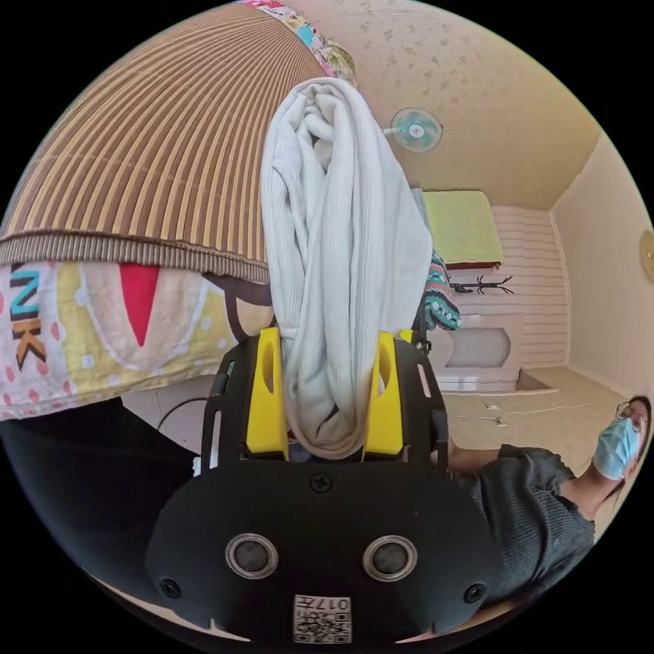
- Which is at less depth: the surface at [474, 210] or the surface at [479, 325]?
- The surface at [474, 210].
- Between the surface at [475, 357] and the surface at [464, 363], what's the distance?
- Roughly 16 centimetres.
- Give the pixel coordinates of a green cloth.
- [460, 224]
